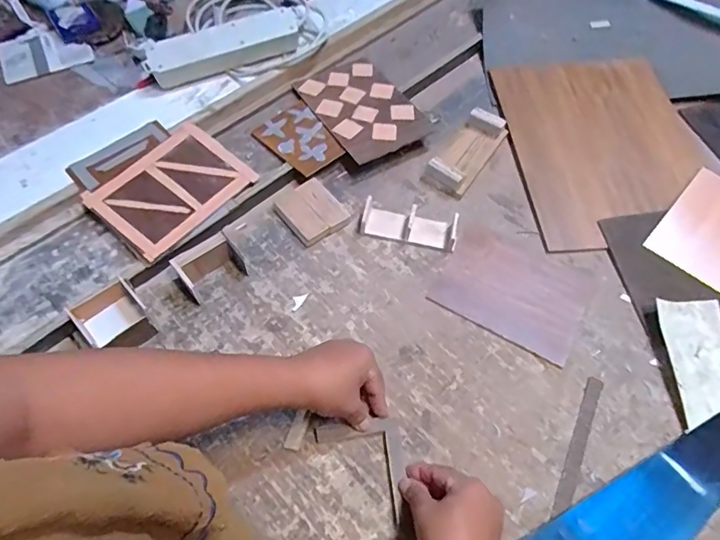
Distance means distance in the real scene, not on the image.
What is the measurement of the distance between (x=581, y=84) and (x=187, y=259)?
0.633 m

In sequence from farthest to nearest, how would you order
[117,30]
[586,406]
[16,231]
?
[117,30], [16,231], [586,406]

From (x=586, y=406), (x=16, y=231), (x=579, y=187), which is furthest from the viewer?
(x=579, y=187)

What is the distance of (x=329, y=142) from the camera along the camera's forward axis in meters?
0.679

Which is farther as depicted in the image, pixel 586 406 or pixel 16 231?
pixel 16 231

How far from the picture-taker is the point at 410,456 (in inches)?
19.68

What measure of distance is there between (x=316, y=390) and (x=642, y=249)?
45.4 centimetres

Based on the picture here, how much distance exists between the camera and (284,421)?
51.3 centimetres

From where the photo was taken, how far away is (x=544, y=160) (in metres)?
0.696

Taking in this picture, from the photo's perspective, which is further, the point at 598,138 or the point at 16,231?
the point at 598,138

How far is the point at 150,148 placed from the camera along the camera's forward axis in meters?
0.642

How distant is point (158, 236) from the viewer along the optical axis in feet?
1.944

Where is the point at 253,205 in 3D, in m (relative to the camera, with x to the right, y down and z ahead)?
(-0.139, -0.084, 0.645)

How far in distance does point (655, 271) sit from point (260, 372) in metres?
0.492

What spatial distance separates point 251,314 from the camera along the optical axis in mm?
576

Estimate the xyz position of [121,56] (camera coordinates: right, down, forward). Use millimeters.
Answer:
(-389, -349, 807)

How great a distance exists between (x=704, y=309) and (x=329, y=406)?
0.447 metres

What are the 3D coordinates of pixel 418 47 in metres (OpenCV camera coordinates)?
(0.096, -0.363, 0.809)

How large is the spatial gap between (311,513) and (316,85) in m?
0.566

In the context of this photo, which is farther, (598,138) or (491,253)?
(598,138)

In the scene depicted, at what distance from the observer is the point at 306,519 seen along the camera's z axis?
0.468 meters

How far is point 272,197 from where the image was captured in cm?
65.4

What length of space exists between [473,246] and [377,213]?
13.1 centimetres
